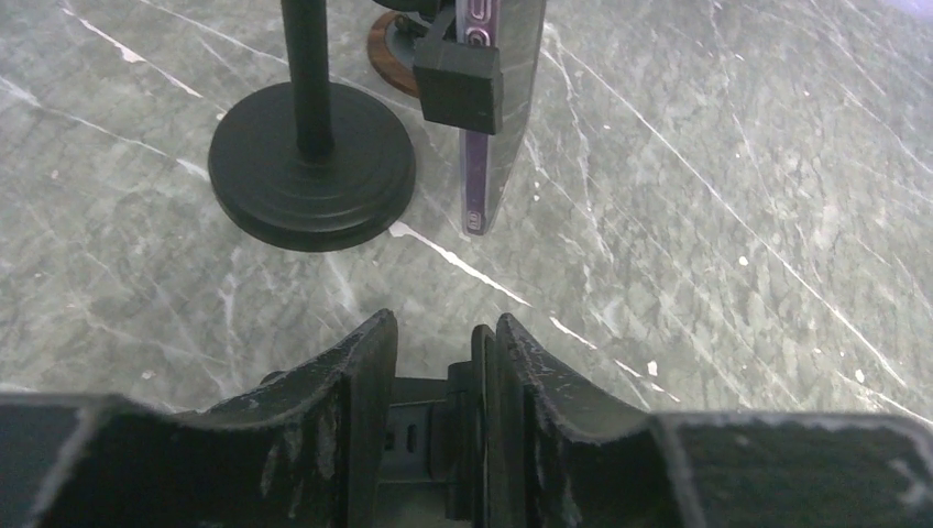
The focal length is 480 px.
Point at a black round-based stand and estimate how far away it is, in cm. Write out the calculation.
Position in the image: (313, 151)
Edges: (214, 190), (367, 94)
Size in pixels = √((367 - 214)² + (190 - 94)²) = 181 px
Real size ≈ 10.5 cm
Depth = focal length · real size / size in pixels = 480 · 10.5 / 181 = 27.8 cm
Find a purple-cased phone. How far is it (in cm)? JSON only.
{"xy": [496, 22], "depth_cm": 11.7}
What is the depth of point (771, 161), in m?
0.37
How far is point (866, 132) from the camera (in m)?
0.41
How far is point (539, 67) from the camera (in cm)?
35.9
